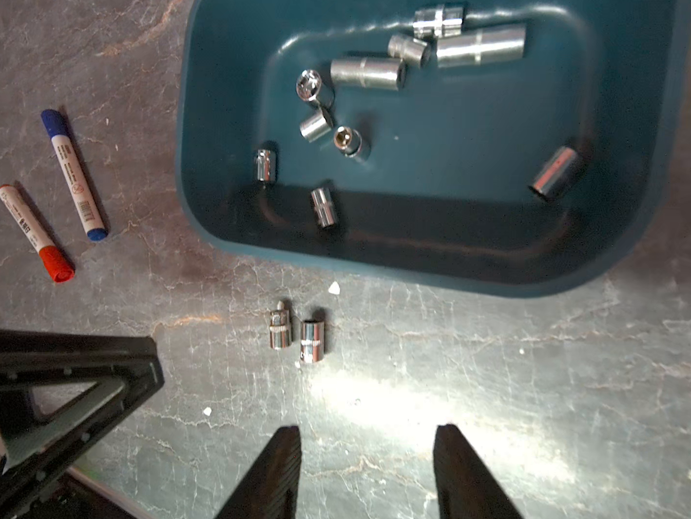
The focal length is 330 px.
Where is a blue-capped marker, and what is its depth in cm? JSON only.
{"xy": [54, 123], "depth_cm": 33.9}
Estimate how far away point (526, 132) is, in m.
0.190
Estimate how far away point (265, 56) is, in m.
0.244
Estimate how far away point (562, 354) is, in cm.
18.8
